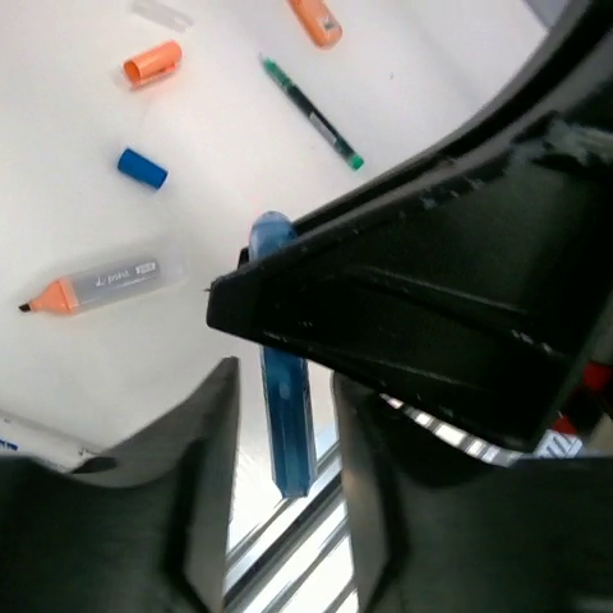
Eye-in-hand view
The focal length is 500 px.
* **end effector lateral offset to the green-tipped thin pen:** Right by 1.8 centimetres.
* **sideways move to the blue cap at x=134, y=165:** Left by 11.1 centimetres.
* **the orange cap at x=157, y=63 lateral offset:** Left by 10.1 centimetres.
